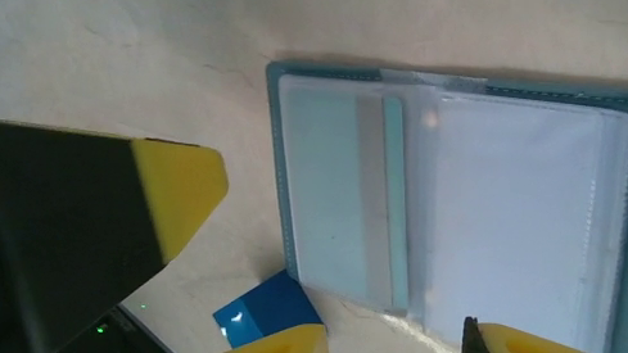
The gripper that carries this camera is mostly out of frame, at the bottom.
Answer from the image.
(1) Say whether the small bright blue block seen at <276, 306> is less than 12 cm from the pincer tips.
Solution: No.
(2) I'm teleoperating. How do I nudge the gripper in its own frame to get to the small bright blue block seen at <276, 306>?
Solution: Left 5.6 cm, then down 9.6 cm, then forward 11.6 cm.
